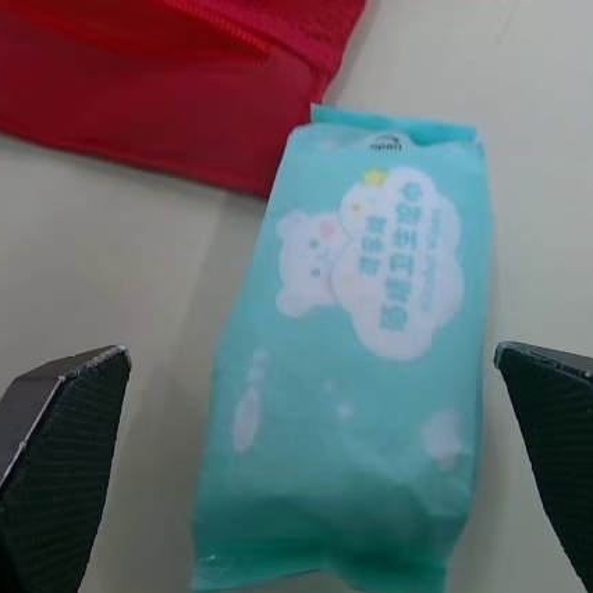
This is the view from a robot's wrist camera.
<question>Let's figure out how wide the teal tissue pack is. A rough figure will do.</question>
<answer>Approx. 2 inches</answer>
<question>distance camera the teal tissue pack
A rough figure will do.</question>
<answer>Approx. 4 inches</answer>
